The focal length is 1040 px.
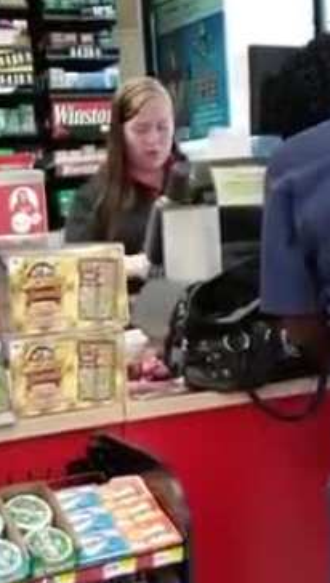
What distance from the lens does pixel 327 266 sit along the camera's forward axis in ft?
6.34

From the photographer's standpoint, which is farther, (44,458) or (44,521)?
(44,458)

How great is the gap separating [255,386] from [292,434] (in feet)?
0.59

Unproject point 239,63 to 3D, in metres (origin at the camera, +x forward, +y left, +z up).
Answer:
(6.42, -0.44, 1.36)

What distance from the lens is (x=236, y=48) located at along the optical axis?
256 inches

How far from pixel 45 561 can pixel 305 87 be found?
1002mm

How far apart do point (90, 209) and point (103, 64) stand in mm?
2621

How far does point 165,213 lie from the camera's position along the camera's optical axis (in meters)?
2.52

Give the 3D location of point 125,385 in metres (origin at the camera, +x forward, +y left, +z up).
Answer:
(2.16, 0.08, -0.19)

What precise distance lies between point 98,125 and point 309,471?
12.7ft

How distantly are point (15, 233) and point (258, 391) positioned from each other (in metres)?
0.63

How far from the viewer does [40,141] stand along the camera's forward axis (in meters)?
5.87

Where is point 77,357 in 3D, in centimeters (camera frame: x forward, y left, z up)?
(208, 17, -13)

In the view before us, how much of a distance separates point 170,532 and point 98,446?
32 cm

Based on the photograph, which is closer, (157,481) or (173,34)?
(157,481)

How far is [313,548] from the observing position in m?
2.38

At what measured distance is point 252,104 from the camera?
3.52 meters

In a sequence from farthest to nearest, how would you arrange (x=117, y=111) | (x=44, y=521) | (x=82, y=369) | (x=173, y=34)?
(x=173, y=34), (x=117, y=111), (x=82, y=369), (x=44, y=521)

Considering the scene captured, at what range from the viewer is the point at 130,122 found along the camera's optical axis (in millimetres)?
3574

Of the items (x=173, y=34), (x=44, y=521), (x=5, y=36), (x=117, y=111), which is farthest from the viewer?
(x=173, y=34)

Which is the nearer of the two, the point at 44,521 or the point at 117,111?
the point at 44,521

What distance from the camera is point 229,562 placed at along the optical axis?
2.27m

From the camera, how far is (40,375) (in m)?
2.05
